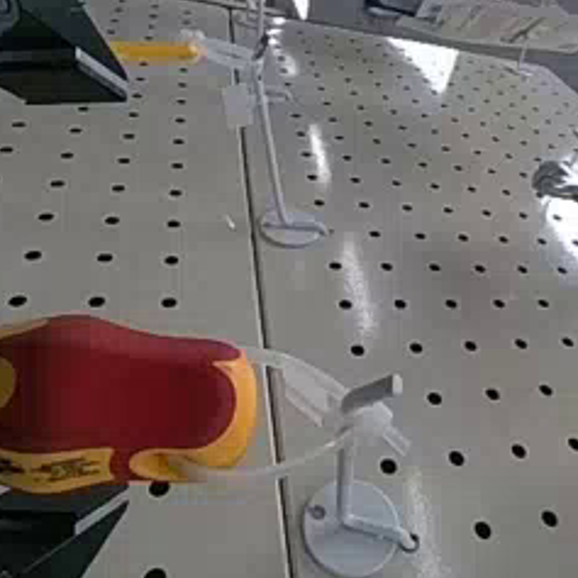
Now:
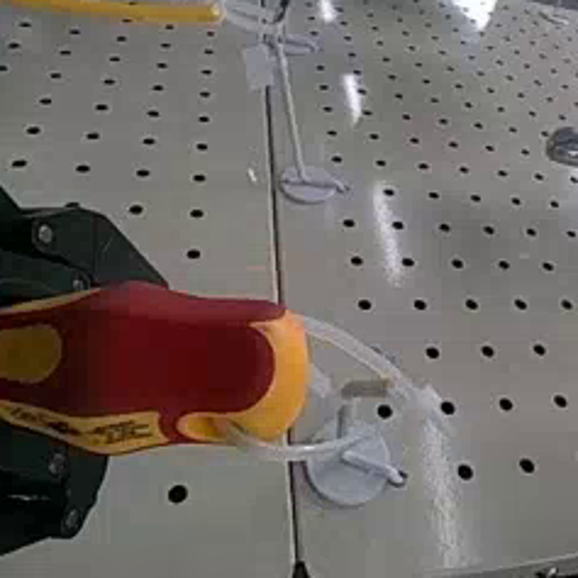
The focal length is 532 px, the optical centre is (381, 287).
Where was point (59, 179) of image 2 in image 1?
[18, 228]
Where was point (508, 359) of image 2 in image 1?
[514, 402]
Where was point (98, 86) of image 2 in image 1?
[65, 135]
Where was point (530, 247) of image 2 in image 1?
[523, 285]
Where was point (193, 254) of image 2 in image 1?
[169, 303]
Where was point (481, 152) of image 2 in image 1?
[463, 193]
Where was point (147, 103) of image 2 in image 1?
[117, 151]
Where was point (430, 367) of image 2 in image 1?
[433, 413]
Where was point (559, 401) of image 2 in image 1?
[574, 444]
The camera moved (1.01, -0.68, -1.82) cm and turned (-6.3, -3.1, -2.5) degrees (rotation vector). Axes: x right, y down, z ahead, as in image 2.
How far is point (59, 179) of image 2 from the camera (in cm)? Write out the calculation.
Match in image 1: (18, 228)
Lens distortion: small
Corrected for the turn = (18, 228) rotated by (6.3, 3.1, 2.5) degrees = (56, 156)
Disparity in y = 156 - 179 = -23 px
Pixels from centre = 156 - 287 = -131 px
Depth = (focal length × move down - pixels from centre × move ahead) / disparity = (532 × (-0.68) - (-131) × (-1.82)) / (-23) = (-361.76 - 238.42) / (-23) = -600.18 / (-23) = 26.1 cm
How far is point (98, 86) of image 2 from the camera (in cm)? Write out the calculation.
Match in image 1: (65, 135)
Lens distortion: small
Corrected for the turn = (65, 135) rotated by (6.3, 3.1, 2.5) degrees = (99, 62)
Disparity in y = 62 - 86 = -24 px
Pixels from centre = 62 - 287 = -225 px
Depth = (focal length × move down - pixels from centre × move ahead) / disparity = (532 × (-0.68) - (-225) × (-1.82)) / (-24) = (-361.76 - 409.5) / (-24) = -771.26 / (-24) = 32.1 cm
